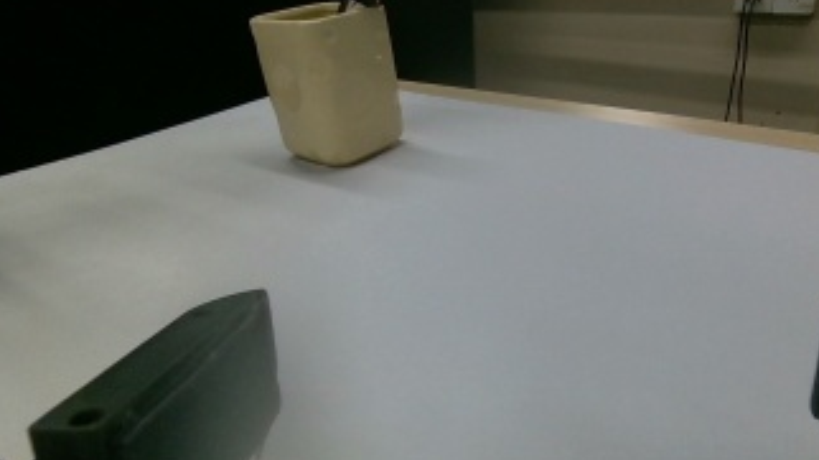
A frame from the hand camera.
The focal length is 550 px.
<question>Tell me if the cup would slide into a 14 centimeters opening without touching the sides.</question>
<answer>Yes</answer>
